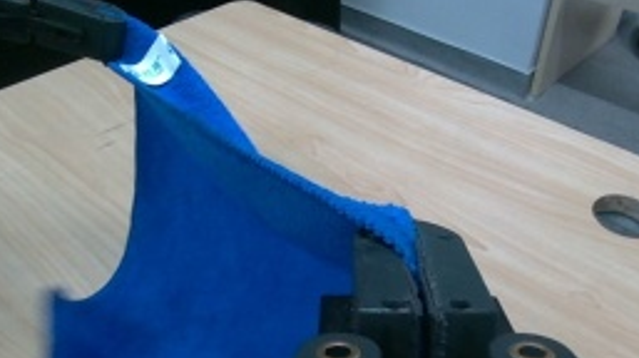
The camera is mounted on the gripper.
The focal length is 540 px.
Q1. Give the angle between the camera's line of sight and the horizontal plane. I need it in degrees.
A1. 39 deg.

